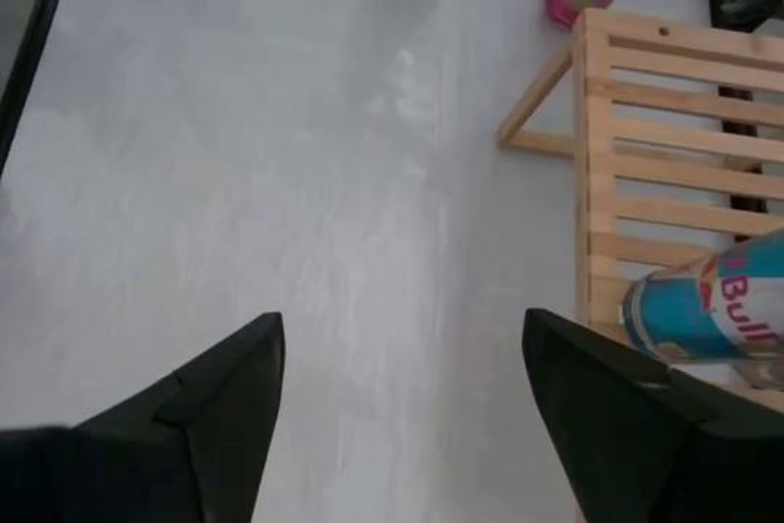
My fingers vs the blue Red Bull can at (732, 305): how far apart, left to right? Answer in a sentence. To line the gripper up with the blue Red Bull can at (732, 305), it needs to move 0.142 metres to the right.
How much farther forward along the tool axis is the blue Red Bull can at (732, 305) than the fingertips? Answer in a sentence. Projected onto the approach axis, the distance from the fingertips to the blue Red Bull can at (732, 305) comes to 0.078 metres.
